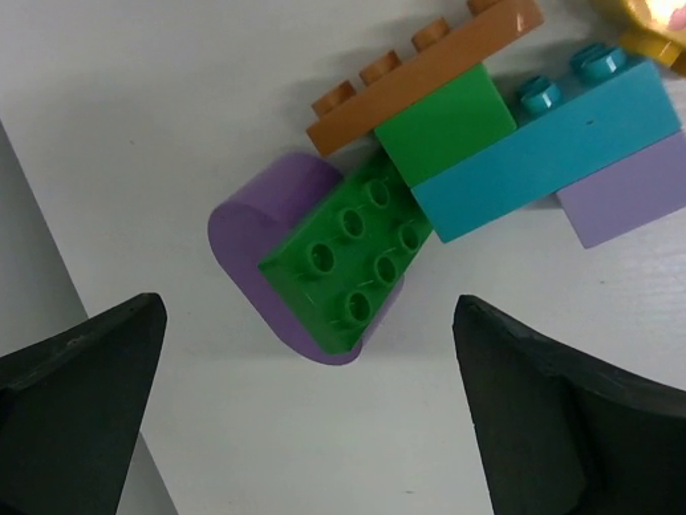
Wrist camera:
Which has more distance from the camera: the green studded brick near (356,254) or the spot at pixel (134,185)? The spot at pixel (134,185)
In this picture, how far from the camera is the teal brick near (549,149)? 128 millimeters
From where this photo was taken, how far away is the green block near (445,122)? 130 millimeters
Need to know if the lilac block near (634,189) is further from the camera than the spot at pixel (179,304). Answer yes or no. No
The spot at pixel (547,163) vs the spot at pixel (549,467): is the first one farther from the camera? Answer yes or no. Yes
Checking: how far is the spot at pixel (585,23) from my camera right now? 143 millimeters
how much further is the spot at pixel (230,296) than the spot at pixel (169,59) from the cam 37 millimeters
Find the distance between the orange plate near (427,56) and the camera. 125 millimeters
